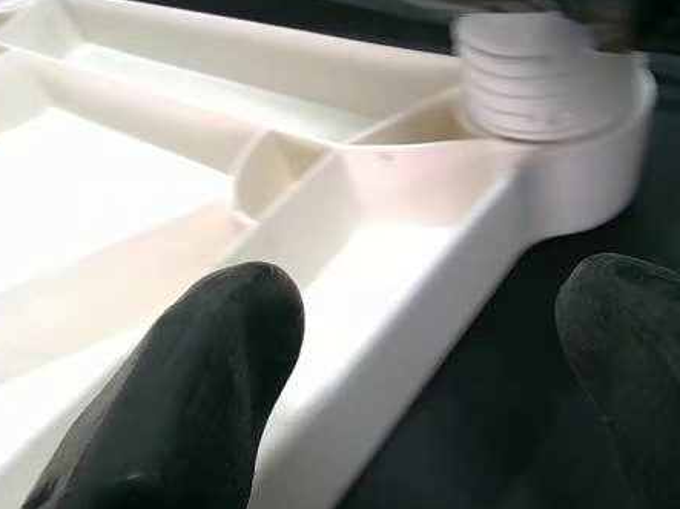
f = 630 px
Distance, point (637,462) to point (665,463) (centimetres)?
Just about 0.7 cm.
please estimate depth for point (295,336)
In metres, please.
About 0.101 m.
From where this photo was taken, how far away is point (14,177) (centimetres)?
Close to 24.3 cm.
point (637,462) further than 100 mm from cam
no
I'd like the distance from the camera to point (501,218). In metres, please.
Point (501,218) sits about 0.154 m away.
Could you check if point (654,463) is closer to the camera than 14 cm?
yes
